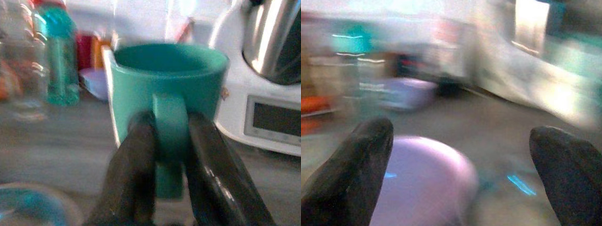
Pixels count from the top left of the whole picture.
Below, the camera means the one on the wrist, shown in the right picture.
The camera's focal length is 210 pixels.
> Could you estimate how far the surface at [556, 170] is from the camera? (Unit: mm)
80 millimetres
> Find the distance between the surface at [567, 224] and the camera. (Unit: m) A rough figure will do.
0.07 metres
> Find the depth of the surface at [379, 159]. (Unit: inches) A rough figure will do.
3 inches
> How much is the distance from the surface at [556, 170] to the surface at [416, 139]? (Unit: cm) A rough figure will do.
22 centimetres
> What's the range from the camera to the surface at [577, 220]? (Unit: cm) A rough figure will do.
7 centimetres
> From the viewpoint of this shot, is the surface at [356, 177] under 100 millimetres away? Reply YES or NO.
YES
